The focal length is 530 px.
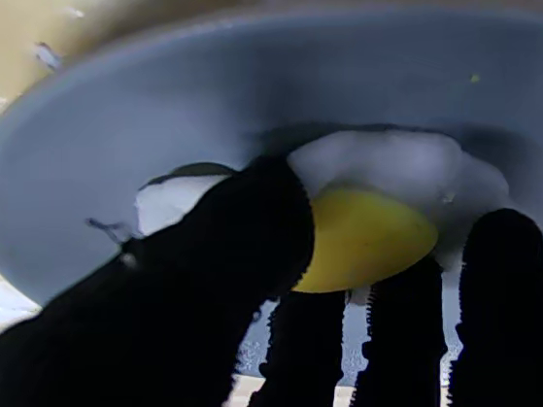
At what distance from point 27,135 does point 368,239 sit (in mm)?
63

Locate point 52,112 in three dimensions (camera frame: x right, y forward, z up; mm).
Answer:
(-33, 89, 14)

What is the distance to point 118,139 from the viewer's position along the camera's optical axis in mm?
97

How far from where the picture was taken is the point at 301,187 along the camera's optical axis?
9.5 cm

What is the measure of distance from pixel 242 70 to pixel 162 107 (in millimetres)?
16

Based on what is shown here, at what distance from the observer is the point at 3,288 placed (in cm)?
20.8

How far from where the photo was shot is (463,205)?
0.10 meters

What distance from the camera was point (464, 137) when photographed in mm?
92

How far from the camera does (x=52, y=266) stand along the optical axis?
0.436 ft

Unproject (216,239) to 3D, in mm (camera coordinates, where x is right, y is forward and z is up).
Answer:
(-8, 79, -5)

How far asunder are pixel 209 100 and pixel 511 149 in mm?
53

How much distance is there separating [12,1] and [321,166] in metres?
0.06

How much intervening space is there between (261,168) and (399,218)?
3.1 cm

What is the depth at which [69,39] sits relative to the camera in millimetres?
96

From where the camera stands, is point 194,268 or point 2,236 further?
point 2,236

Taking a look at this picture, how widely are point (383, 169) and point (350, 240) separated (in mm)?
17

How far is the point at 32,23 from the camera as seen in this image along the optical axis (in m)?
0.09

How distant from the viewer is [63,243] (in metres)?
0.12

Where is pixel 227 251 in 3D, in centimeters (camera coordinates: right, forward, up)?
(-0.6, 7.8, -0.7)
